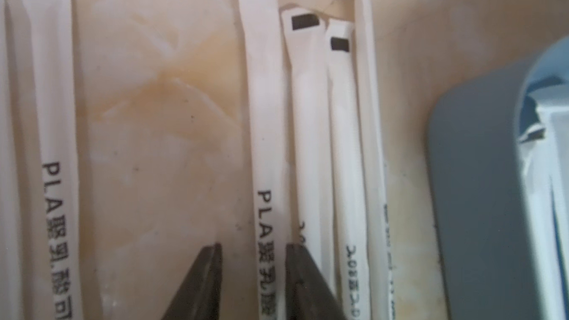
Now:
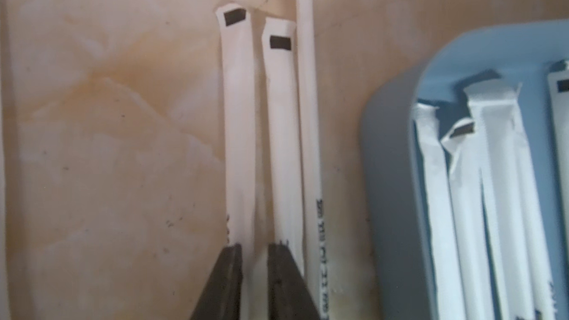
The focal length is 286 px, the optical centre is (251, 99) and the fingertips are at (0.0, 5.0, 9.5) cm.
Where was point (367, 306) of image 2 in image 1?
[435, 314]
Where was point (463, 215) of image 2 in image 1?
[535, 223]
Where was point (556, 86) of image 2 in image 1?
out of view
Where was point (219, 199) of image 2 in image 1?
[288, 204]
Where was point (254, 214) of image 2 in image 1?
[320, 219]
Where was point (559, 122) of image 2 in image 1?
out of view
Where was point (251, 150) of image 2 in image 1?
[319, 154]
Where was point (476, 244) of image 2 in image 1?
[548, 252]
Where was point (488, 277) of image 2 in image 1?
[560, 287]
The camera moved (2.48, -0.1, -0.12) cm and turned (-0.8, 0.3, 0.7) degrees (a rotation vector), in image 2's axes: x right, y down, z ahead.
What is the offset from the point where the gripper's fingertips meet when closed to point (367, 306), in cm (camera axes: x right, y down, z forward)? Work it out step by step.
In image 1: (435, 314)
Lens distortion: small
Corrected for the turn = (435, 314) rotated by (0.8, -0.3, -0.7) degrees = (434, 305)
Parallax in x = 434 - 367 = 67 px
Pixels from centre = 434 - 251 = 183 px
Depth = (focal length * move right - pixels from centre * move ahead) / parallax = (286 * 2.48 - 183 * (-0.12)) / 67 = (709.28 - (-21.96)) / 67 = 731.24 / 67 = 10.9 cm
Right of the camera ~ 4.4 cm
Down from the camera ~ 7.4 cm
From the fingertips = (right, down, depth) - fingertips = (4.4, 7.4, 10.9) - (0.0, 5.0, 9.5) = (4.4, 2.4, 1.4) cm
Between the fingers? no
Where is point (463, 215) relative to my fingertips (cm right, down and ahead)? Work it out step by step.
In image 1: (535, 223)
Lens distortion: small
Corrected for the turn = (535, 223) rotated by (0.8, -0.3, -0.7) degrees = (532, 214)
Parallax in x = 532 - 463 = 69 px
Pixels from centre = 532 - 251 = 281 px
Depth = (focal length * move right - pixels from centre * move ahead) / parallax = (286 * 2.48 - 281 * (-0.12)) / 69 = (709.28 - (-33.72)) / 69 = 743 / 69 = 10.8 cm
Right of the camera ~ 8.0 cm
Down from the camera ~ 4.1 cm
From the fingertips = (right, down, depth) - fingertips = (8.0, 4.1, 10.8) - (0.0, 5.0, 9.5) = (8.0, -0.9, 1.3) cm
Between the fingers? no
